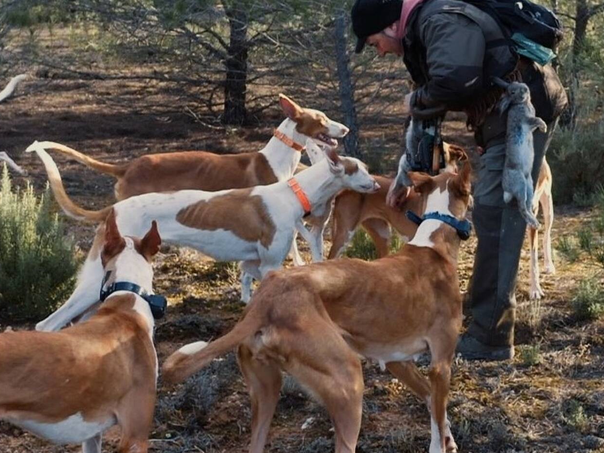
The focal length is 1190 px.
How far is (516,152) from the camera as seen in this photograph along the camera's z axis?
651 centimetres

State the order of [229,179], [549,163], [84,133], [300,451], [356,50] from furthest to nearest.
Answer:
[84,133] → [549,163] → [229,179] → [356,50] → [300,451]

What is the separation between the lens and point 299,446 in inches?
230

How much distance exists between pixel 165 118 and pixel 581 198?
6380 mm

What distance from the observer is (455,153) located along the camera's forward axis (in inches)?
289

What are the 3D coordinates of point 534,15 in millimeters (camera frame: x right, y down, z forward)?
(1268, -1156, 6585)

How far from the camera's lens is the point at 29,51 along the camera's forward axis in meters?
15.3

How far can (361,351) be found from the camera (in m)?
5.34

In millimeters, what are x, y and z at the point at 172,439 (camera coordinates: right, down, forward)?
(-653, 1075, 5964)

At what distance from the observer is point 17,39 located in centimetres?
1649

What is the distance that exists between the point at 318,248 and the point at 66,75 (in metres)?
9.59

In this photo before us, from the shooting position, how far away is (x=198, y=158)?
9094 millimetres

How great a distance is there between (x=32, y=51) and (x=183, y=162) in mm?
6907

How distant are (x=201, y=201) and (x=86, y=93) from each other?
414 inches

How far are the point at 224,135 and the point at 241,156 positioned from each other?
18.8 ft

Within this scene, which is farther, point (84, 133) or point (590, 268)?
point (84, 133)

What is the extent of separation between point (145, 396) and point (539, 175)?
4.07 metres

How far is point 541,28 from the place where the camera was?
651 centimetres

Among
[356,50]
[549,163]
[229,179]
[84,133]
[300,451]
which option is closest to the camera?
[300,451]

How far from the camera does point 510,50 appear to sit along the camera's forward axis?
21.1 feet

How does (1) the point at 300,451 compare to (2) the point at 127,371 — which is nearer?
(2) the point at 127,371

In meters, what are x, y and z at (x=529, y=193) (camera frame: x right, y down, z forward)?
(1.25, -0.18, 6.59)

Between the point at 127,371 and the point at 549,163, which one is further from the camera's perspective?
the point at 549,163
